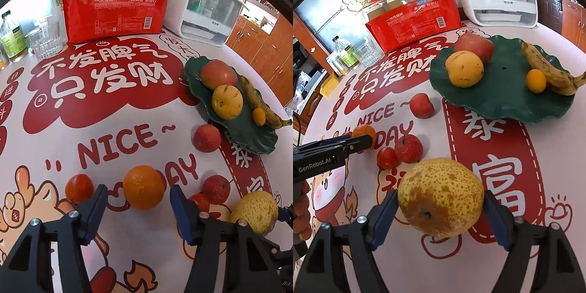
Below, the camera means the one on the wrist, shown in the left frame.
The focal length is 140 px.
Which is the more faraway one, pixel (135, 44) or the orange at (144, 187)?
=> Pixel (135, 44).
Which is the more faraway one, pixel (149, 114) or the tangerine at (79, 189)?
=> Pixel (149, 114).
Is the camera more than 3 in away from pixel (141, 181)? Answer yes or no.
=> Yes.
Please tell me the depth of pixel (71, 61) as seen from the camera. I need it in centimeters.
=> Around 21.3 cm.
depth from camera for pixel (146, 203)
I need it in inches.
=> Around 4.2 in.
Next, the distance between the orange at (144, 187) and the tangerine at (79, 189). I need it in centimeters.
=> Around 5.8 cm.
